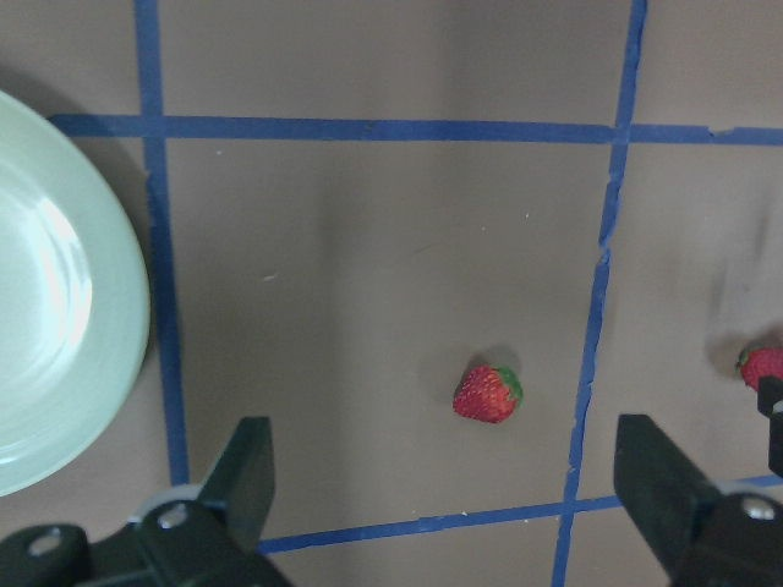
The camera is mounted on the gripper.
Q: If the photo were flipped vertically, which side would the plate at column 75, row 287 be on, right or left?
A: left
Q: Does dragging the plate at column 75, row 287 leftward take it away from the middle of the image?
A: yes
